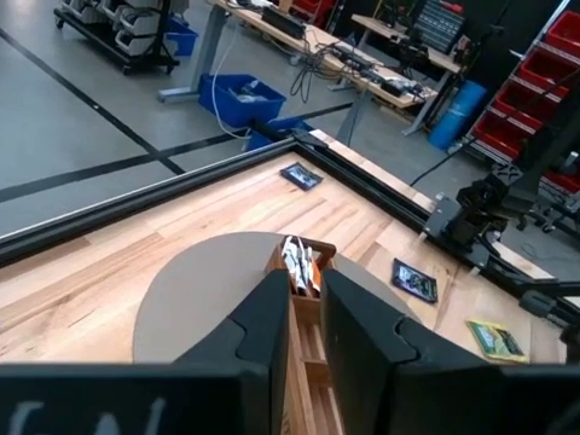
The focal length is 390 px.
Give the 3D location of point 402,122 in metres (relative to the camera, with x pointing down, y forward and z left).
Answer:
(-1.057, 4.430, -1.255)

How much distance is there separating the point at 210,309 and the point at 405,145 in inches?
145.66

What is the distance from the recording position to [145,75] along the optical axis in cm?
292.0

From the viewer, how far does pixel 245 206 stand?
0.602 m

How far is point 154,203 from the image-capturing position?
20.47 inches

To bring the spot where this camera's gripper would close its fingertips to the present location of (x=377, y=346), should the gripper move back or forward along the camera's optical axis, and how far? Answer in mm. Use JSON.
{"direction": "back", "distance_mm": 45}

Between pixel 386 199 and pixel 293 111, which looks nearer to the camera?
pixel 386 199

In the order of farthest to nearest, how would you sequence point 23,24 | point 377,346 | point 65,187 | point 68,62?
point 23,24, point 68,62, point 65,187, point 377,346

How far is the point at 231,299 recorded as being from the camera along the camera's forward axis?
0.446 m

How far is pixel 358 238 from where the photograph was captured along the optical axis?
654 mm

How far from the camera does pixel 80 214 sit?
1.433ft

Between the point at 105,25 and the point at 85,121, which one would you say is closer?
the point at 85,121

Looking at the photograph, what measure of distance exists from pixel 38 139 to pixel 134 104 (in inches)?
30.31

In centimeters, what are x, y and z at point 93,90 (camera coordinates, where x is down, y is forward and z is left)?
(-82.1, 244.9, 126.4)

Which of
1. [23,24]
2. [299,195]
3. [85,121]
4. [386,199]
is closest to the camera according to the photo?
[299,195]

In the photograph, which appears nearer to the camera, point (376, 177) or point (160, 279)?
point (160, 279)

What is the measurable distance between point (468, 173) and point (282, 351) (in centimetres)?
419.7

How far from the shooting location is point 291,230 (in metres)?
0.600

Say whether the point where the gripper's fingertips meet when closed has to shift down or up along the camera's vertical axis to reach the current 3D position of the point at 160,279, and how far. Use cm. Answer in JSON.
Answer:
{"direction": "down", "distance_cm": 4.9}

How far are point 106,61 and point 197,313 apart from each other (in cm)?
303.3

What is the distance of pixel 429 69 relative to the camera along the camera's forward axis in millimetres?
3677

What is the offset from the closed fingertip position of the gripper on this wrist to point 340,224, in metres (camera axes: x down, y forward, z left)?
(-0.009, 0.557, -0.079)

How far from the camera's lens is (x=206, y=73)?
2.956 metres

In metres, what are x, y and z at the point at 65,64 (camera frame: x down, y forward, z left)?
(-1.044, 2.583, 1.530)

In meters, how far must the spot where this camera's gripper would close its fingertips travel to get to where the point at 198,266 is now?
0.376

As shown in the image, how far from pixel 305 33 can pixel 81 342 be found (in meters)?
2.121

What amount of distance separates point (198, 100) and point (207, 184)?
97.33 inches
